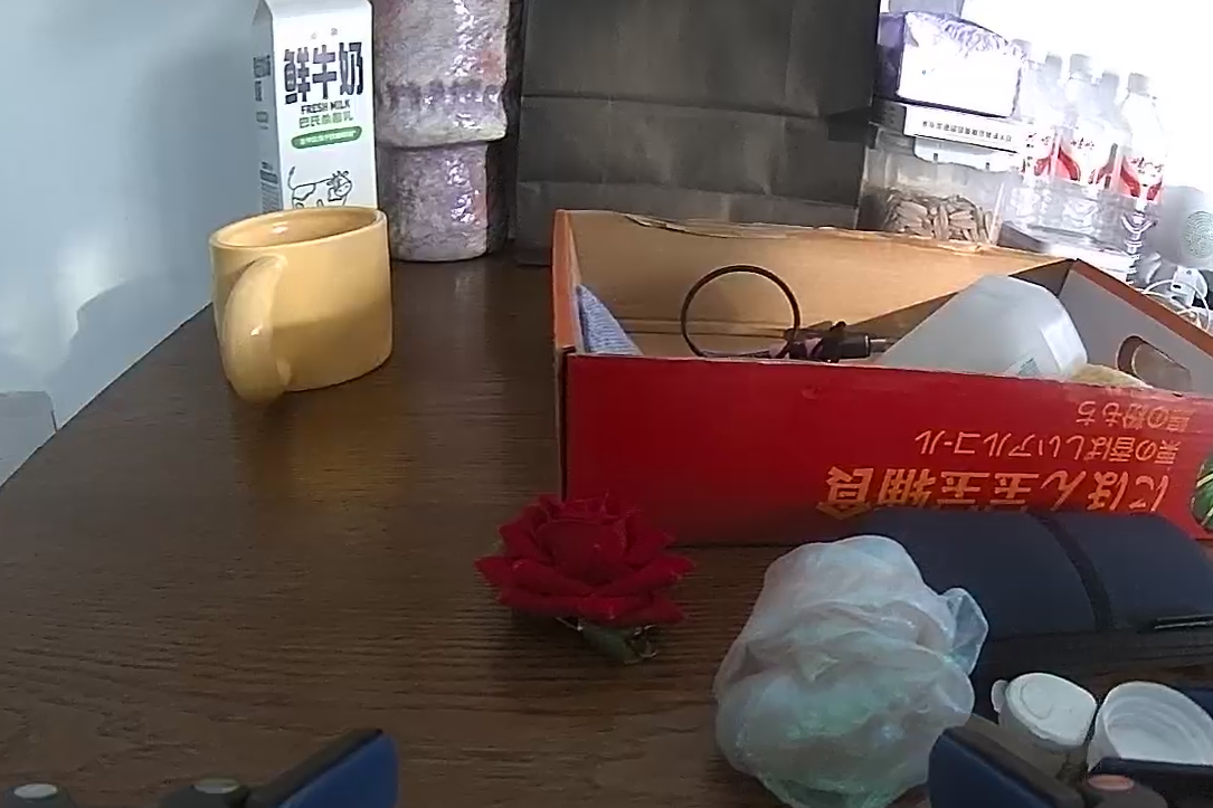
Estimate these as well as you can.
Suppose the plastic jug at x=989, y=326 and the red rose at x=587, y=561 swapped positions. From the camera's view, which side of the red rose at x=587, y=561 would the plastic jug at x=989, y=326 sit on, right or left?
=> Left.
A laser rangefinder at the camera fires one pulse that strikes both the red rose at x=587, y=561 and the yellow mug at x=302, y=304. Does the reflection off the red rose at x=587, y=561 come back earlier?
=> Yes.
Is the yellow mug at x=302, y=304 more or less of a hazard to an arm working on the left side of the view than to one on the right?
=> More.
Of the plastic jug at x=989, y=326 or the red rose at x=587, y=561, which would a right-moving sweep hit last?
=> The plastic jug.
